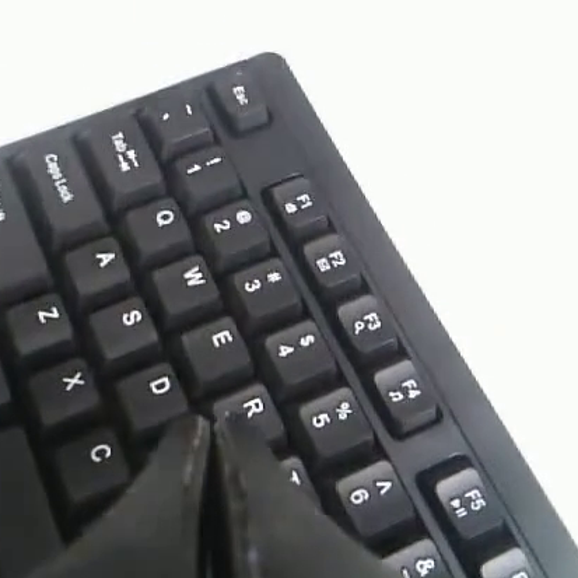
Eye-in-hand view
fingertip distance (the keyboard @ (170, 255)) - 7.9 centimetres
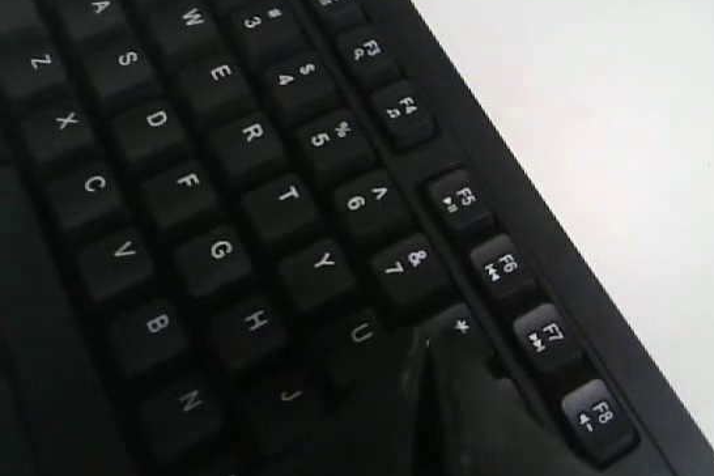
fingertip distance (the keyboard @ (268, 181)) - 6.8 centimetres
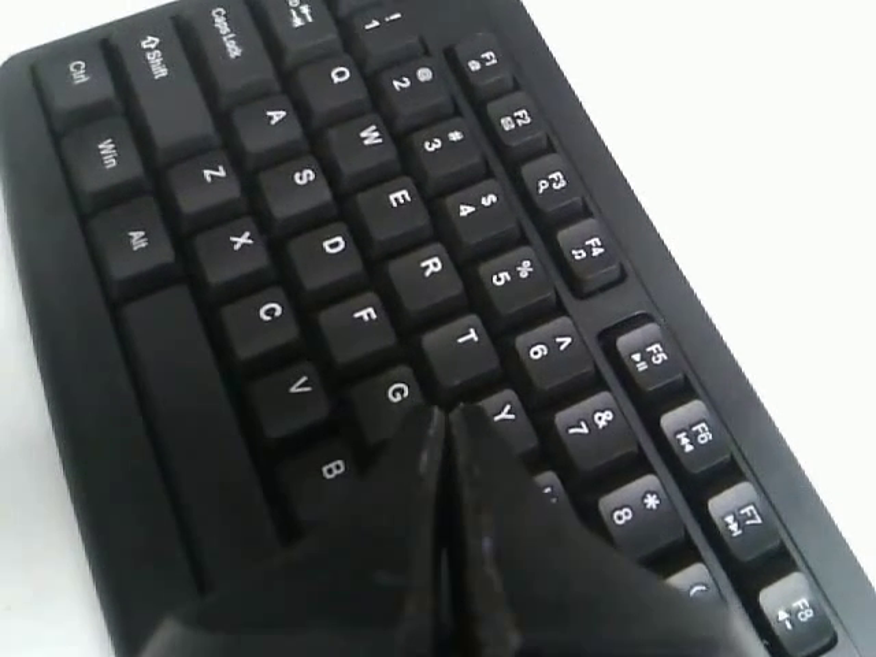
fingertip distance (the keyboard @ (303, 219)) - 7.4 centimetres
